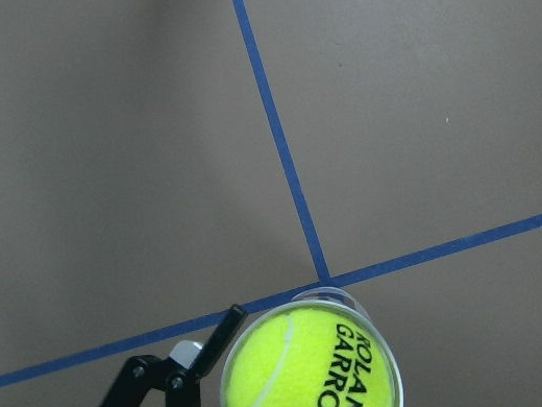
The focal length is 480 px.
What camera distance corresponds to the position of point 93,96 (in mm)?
475

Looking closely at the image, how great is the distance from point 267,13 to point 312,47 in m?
0.057

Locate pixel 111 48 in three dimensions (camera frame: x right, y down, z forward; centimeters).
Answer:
(-15.9, -15.4, 48.0)

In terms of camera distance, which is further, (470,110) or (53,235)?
(53,235)

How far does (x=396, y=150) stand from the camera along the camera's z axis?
42.3 cm

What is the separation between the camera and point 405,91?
0.429 m

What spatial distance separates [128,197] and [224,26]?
188 millimetres

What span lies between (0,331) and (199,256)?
19.8 cm

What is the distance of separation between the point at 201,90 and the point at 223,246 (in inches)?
5.93

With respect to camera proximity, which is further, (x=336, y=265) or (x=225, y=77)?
(x=225, y=77)

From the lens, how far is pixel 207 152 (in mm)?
450

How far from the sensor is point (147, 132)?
18.17 inches

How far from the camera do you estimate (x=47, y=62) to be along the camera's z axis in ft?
1.602

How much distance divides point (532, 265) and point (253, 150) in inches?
10.08

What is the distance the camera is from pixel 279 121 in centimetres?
44.4

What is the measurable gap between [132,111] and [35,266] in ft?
0.562

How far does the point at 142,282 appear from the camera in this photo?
1.448 feet

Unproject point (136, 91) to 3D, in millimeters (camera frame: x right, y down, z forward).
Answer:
(-131, -109, 469)

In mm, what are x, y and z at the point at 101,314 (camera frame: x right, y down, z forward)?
(-152, 100, 443)

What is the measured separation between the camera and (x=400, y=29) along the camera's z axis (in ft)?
1.435

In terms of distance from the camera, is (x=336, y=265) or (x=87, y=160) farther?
(x=87, y=160)
